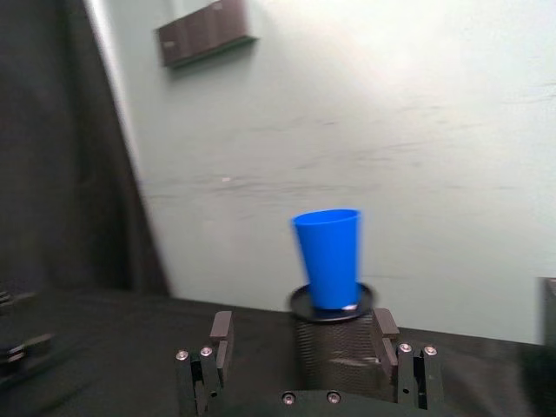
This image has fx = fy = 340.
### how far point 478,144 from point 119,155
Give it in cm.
About 83.9 cm.

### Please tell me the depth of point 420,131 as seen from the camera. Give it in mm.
About 609 mm from the camera.

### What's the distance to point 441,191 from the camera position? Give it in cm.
About 61.5 cm.

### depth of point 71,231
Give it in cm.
It's roughly 79.9 cm from the lens.

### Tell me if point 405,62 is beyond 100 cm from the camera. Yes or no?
No

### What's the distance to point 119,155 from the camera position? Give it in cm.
Roughly 91.8 cm.

